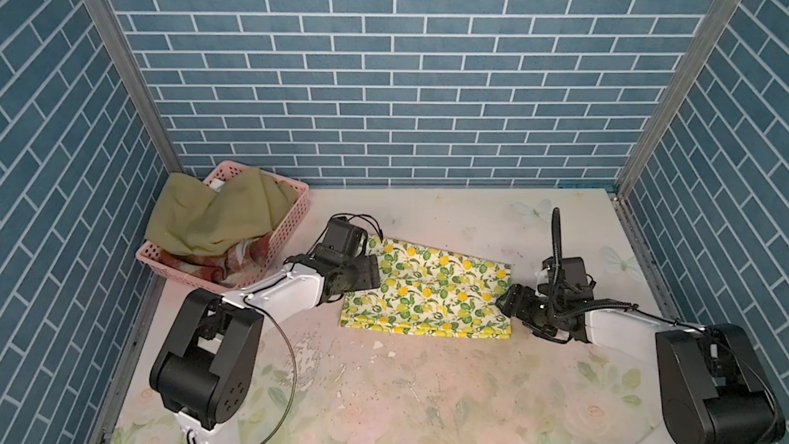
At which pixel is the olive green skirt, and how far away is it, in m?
(187, 215), 1.088 m
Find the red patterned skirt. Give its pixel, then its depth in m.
(248, 255), 0.941 m
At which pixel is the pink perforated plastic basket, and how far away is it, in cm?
(146, 254), 102.0 cm
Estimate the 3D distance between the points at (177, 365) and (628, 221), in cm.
116.3
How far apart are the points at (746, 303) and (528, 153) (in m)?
0.563
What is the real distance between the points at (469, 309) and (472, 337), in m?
0.063
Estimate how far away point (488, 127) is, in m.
1.129
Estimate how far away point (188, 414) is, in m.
0.526
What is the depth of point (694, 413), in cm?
46.5
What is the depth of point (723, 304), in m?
0.911
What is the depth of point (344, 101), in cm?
107.1
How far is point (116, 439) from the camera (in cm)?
83.3
